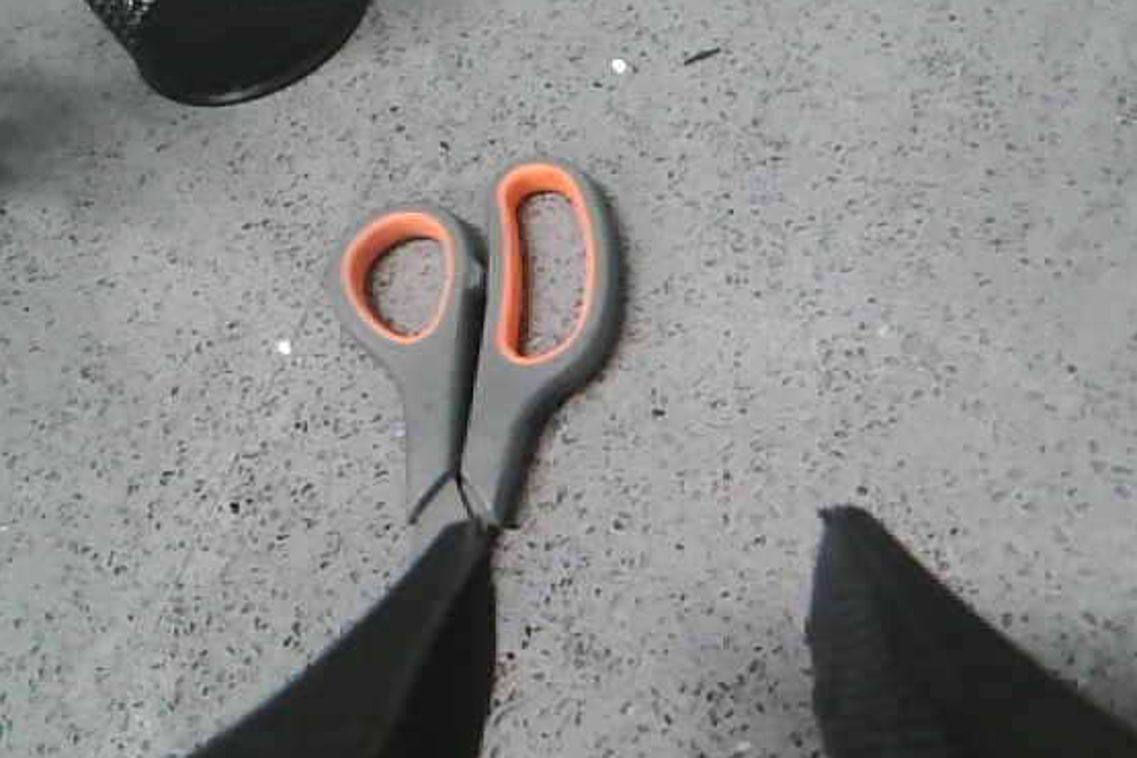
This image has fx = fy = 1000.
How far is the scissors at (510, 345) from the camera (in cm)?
25.0
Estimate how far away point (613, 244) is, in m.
0.266
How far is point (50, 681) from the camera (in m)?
0.231
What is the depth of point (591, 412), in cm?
24.9
